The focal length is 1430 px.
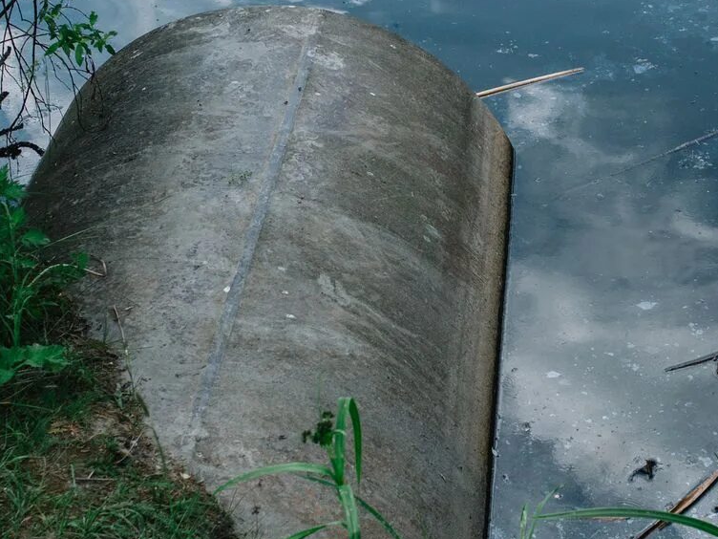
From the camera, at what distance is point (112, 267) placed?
3384 mm

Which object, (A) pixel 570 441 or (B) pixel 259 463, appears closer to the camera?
(B) pixel 259 463

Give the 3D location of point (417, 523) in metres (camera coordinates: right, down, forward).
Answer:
(0.12, 0.52, 2.92)

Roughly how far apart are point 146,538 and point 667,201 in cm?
264

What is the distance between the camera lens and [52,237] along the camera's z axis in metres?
3.61

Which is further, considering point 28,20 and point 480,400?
point 28,20

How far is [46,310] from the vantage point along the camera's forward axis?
3256 millimetres

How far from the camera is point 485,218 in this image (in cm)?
421

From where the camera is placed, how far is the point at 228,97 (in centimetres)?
406

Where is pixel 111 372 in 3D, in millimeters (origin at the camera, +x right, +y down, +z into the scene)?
(-521, 218, 3089)

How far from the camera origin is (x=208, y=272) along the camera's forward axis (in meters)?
3.32

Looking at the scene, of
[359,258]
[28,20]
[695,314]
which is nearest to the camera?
[359,258]

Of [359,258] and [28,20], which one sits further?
[28,20]

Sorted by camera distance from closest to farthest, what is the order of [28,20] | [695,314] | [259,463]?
[259,463] → [695,314] → [28,20]

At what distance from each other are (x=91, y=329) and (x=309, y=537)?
806 millimetres

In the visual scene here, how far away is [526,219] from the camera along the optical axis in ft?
15.5

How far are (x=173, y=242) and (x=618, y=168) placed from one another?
2045mm

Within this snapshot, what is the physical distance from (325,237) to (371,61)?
1.04 m

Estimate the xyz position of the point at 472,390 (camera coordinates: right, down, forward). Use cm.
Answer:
(28, 30, 354)

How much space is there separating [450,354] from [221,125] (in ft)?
3.08

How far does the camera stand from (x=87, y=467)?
113 inches

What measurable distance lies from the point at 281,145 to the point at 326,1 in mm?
2324

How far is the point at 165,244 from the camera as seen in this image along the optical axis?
135 inches
